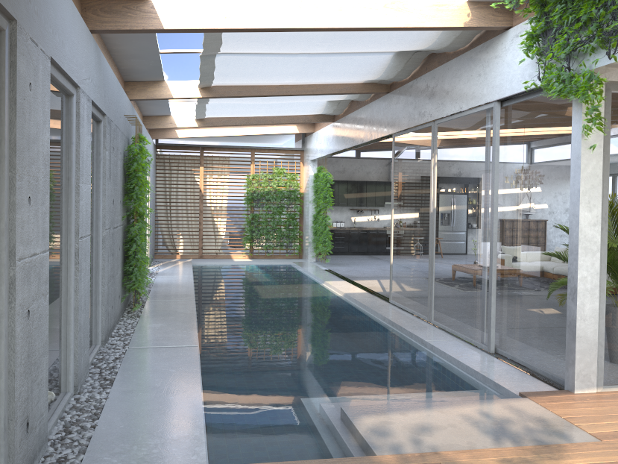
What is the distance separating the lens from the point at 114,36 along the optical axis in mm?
7310

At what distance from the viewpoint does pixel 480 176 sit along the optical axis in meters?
7.42

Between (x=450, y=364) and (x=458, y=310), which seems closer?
(x=450, y=364)

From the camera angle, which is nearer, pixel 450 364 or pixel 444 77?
pixel 450 364

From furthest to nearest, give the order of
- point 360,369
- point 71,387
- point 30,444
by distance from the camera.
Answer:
1. point 360,369
2. point 71,387
3. point 30,444

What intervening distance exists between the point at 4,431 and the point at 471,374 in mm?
4464

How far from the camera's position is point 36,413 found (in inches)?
156

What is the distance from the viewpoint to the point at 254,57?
8672 mm

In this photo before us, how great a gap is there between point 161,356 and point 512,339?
11.9 ft

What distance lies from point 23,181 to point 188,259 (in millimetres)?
14598

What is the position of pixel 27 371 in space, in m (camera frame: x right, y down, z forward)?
(-1.55, 0.77, 3.70)

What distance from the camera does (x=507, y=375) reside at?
20.5ft

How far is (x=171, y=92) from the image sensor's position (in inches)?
402

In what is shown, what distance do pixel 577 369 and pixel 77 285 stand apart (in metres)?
4.21

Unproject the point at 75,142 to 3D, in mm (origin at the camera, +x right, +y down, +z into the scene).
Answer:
(-1875, -717, 5355)

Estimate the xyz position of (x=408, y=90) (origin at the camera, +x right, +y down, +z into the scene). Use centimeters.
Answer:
(150, -212, 983)

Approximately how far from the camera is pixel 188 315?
30.3ft

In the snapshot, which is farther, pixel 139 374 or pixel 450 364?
pixel 450 364

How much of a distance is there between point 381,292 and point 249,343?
184 inches

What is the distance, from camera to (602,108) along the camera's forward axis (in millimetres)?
5502

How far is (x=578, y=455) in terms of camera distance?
13.8 feet

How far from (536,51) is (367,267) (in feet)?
36.0

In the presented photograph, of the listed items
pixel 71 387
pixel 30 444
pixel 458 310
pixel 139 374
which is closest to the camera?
pixel 30 444
